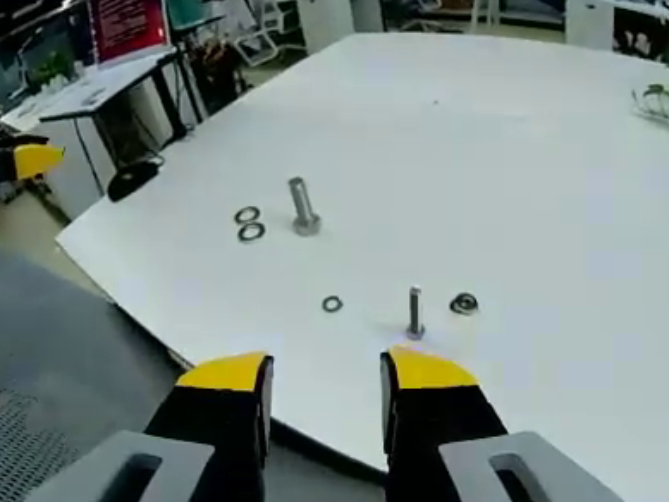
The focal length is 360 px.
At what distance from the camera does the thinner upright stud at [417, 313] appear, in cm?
29.5cm

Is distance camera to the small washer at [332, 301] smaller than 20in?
Yep

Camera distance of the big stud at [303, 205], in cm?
41.0cm

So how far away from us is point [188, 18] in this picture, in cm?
170.0cm

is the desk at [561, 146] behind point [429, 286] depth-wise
Yep

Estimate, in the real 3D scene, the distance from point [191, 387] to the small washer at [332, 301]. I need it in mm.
272mm

